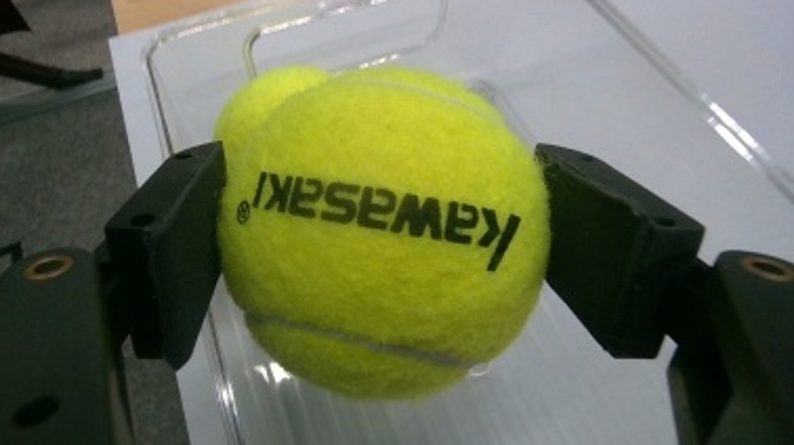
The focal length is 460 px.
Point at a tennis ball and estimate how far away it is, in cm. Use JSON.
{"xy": [383, 215], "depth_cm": 8.1}
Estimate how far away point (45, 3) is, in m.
1.331
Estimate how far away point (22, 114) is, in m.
1.117
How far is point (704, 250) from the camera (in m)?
0.191
